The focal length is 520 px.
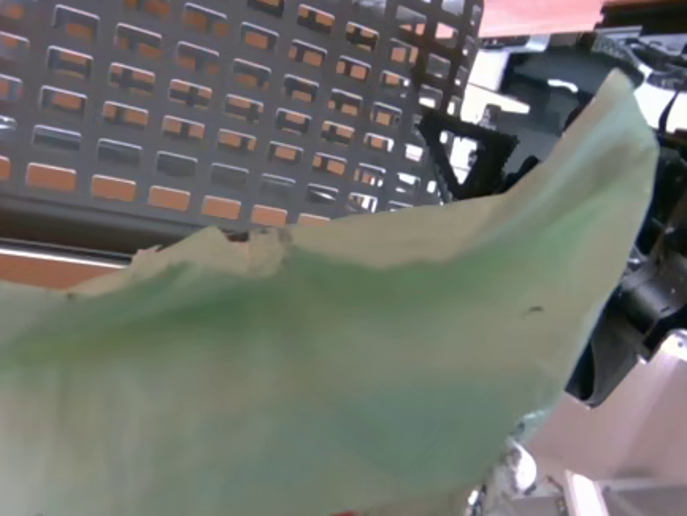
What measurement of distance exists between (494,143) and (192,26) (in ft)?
0.677

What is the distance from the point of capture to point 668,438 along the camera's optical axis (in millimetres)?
2966

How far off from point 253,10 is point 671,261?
0.313m

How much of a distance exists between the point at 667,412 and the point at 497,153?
3.246m

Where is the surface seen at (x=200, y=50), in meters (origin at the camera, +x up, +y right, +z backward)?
(0.130, -0.089, -0.313)

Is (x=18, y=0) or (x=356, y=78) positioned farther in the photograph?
(x=356, y=78)

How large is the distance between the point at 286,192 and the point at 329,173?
0.035 m

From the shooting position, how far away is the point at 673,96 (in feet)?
1.413

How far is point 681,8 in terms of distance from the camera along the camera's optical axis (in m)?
0.401

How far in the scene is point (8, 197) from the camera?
0.283m

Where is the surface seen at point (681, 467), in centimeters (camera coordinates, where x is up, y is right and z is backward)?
(-111.5, 178.8, -291.3)

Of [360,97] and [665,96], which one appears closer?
[360,97]

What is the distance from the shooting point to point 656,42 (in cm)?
42.2

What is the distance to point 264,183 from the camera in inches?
13.85

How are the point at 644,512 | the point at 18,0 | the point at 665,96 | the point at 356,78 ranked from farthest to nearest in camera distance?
the point at 644,512, the point at 665,96, the point at 356,78, the point at 18,0

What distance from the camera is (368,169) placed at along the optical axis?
0.385 meters

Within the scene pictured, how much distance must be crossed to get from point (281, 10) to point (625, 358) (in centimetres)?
33.0

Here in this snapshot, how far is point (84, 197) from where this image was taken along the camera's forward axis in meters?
0.299

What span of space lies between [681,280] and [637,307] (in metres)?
0.031

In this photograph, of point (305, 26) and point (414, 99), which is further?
point (414, 99)

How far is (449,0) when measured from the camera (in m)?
0.386

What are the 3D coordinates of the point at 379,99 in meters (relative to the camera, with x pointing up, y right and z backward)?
(0.115, 0.026, -0.378)

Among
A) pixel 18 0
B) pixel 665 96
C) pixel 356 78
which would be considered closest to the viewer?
pixel 18 0
